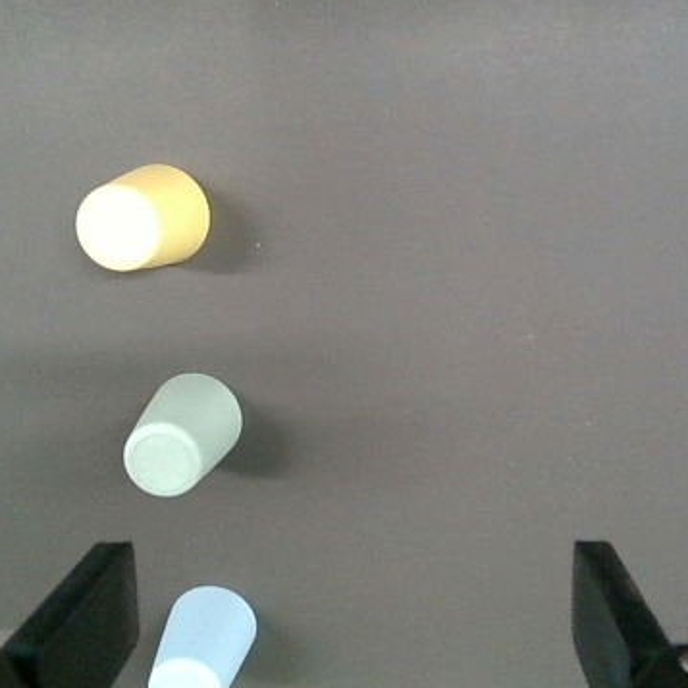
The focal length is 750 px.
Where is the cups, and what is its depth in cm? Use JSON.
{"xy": [182, 434], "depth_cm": 52.0}
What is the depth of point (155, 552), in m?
0.635
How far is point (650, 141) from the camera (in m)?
0.547
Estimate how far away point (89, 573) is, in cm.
13.5
